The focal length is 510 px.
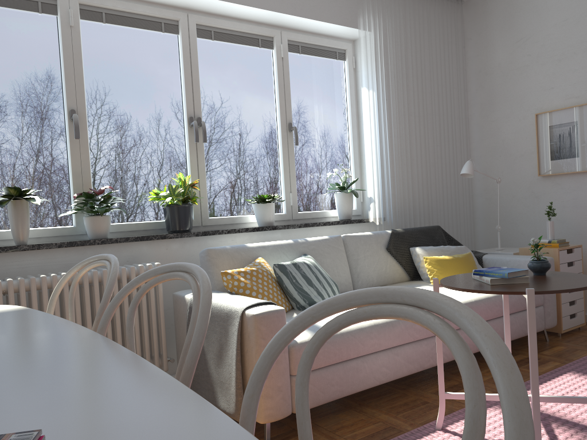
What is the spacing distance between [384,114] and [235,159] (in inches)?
50.9

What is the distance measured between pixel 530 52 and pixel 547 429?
3294mm

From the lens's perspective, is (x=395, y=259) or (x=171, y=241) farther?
(x=395, y=259)

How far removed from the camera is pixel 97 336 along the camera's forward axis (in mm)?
1101

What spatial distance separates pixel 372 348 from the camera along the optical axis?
2.55 m

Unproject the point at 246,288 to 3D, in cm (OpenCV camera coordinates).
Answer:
(-24, 31, 266)

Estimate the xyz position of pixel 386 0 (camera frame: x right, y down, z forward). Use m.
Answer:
(0.75, -1.84, 4.10)

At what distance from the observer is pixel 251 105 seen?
3780 mm

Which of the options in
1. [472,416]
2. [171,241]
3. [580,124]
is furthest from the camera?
[580,124]

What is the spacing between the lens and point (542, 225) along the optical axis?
4318mm

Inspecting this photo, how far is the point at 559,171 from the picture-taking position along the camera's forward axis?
4.12 metres

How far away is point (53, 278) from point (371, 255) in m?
2.03

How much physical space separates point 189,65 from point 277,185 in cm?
107

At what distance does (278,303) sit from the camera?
2750 millimetres

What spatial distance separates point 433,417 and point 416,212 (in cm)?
220

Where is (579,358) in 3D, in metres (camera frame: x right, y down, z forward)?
(1.78, 0.81, 3.17)

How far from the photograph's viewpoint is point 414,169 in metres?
4.31

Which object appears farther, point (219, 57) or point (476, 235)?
point (476, 235)

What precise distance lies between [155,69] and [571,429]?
3.09 m

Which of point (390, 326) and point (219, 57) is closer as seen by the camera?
point (390, 326)

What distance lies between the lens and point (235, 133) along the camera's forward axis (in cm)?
370

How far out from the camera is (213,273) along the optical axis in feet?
9.61

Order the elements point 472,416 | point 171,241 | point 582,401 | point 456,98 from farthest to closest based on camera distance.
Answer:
point 456,98
point 171,241
point 582,401
point 472,416
